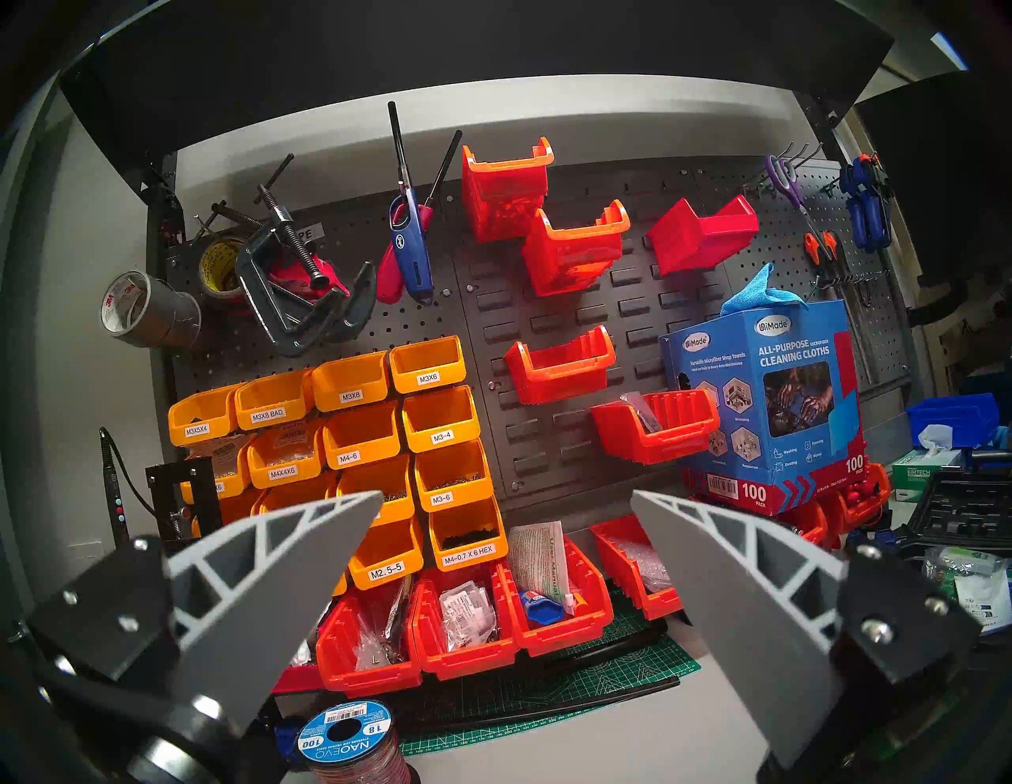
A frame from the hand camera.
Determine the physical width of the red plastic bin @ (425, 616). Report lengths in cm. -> 10.5 centimetres
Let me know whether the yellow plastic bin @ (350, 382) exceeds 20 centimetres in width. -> nope
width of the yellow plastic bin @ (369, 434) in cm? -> 9.3 centimetres
